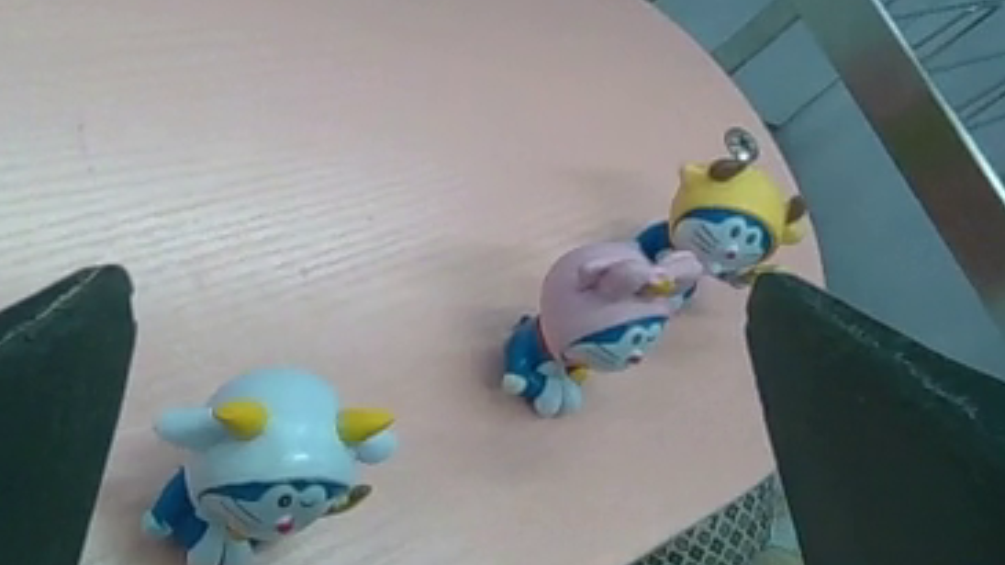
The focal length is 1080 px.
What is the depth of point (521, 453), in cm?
24.8
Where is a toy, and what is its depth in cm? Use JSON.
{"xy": [279, 450], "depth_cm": 17.5}
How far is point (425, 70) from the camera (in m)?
0.296
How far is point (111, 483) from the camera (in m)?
0.202
